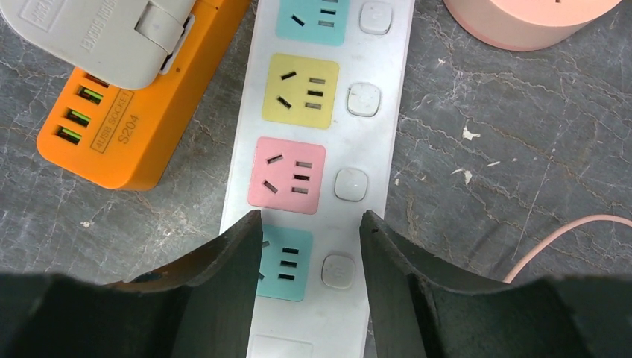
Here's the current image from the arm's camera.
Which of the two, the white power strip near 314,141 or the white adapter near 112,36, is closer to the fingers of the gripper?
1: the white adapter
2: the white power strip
2
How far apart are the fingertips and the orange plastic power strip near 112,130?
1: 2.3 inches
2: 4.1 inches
2
